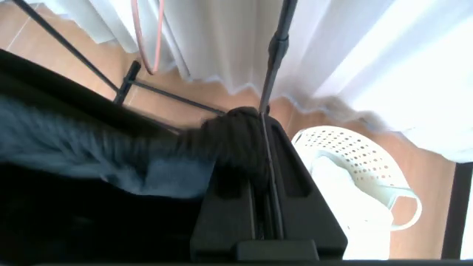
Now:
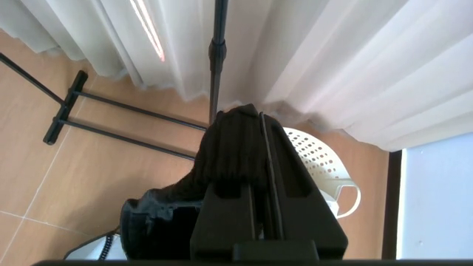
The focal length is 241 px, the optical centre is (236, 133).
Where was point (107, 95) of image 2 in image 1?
[157, 86]
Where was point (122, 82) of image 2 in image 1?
[170, 74]
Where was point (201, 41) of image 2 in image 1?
[252, 33]
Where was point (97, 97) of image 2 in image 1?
[148, 87]
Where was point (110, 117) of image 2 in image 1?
[159, 106]
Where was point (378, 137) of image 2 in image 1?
[444, 143]
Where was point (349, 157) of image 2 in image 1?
[406, 163]
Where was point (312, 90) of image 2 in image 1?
[371, 88]
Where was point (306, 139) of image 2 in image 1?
[358, 140]
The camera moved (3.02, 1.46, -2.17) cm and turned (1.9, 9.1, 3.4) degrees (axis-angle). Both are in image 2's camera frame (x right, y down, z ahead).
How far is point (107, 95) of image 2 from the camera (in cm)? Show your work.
Match in image 1: (157, 86)
Lens distortion: small
Corrected for the turn = (157, 86) rotated by (-1.9, -9.1, -3.4) degrees = (110, 98)
Disparity in x = 110 - 107 = 3 px, too small to triangulate
Estimated depth ≈ 126.4 cm
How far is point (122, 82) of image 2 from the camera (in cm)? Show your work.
Match in image 1: (170, 74)
Lens distortion: small
Corrected for the turn = (170, 74) rotated by (-1.9, -9.1, -3.4) degrees = (124, 85)
Disparity in y = 85 - 82 = 3 px, too small to triangulate
Estimated depth ≈ 129.9 cm
